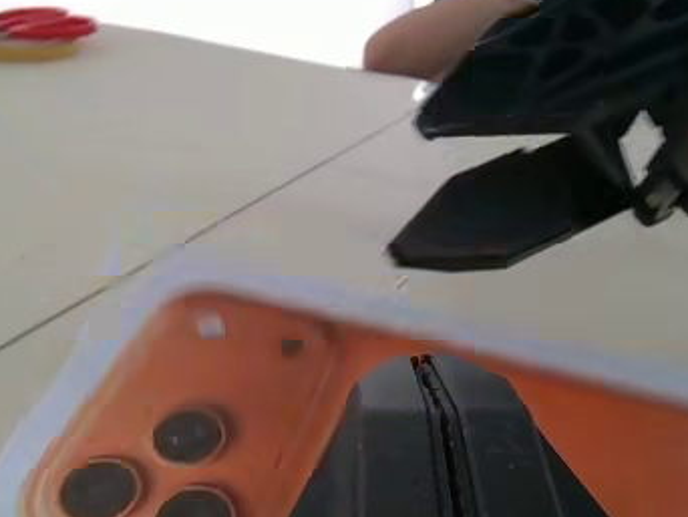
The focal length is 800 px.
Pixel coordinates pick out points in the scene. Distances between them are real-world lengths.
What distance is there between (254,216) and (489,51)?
23.9cm

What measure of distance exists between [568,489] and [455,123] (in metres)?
0.11

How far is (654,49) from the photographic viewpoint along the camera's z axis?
0.17m

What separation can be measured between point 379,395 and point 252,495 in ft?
0.26

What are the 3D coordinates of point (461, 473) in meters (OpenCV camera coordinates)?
(0.010, 0.019, 0.068)

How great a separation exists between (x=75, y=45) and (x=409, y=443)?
0.74m

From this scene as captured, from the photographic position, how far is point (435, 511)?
0.210 ft

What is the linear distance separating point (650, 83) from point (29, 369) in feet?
0.65

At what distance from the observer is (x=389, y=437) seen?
0.07 m

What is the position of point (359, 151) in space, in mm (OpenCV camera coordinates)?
(10, -67, 509)

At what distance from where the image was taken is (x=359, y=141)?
52.8 cm

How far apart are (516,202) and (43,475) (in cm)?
12.4

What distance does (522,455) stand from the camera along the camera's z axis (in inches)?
2.73

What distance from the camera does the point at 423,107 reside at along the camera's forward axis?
167 mm

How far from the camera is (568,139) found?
0.21m

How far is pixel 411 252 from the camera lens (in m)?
0.18

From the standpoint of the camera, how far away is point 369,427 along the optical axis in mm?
73

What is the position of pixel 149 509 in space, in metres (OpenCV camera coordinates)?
(-0.036, 0.047, 0.146)
